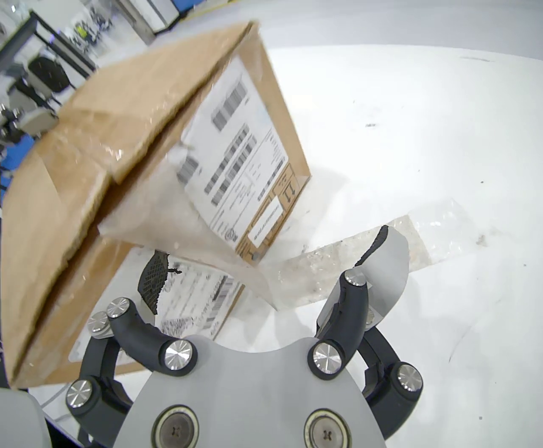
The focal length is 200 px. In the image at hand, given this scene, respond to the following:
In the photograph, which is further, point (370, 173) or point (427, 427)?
point (370, 173)

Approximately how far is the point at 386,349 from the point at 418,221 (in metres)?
0.144

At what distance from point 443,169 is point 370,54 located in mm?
214

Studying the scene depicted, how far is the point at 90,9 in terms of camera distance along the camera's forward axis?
3154mm

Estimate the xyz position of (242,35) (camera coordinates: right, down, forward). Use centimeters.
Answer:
(-0.7, -10.6, 10.9)

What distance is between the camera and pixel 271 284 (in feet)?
0.701

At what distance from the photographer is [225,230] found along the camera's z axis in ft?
0.536

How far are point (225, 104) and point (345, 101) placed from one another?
0.219 m

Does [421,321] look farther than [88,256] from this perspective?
Yes

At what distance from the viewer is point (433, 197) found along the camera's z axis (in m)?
0.174

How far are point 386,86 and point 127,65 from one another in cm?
30.1

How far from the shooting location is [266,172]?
0.174 m

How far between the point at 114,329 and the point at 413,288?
0.200m

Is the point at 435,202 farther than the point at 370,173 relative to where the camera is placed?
No

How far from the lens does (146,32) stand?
3.375 m

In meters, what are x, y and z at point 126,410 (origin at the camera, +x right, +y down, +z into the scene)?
(-0.039, 0.058, 0.060)

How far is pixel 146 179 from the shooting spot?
103 mm

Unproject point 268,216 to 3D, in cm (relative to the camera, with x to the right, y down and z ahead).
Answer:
(1.2, -0.4, 20.5)

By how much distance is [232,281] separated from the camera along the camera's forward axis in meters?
0.201

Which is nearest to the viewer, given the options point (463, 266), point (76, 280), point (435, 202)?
point (76, 280)

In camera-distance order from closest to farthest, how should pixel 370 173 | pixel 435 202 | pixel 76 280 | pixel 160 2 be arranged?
pixel 76 280 → pixel 435 202 → pixel 370 173 → pixel 160 2

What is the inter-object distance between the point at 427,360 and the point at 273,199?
0.583 feet

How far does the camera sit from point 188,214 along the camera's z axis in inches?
4.96
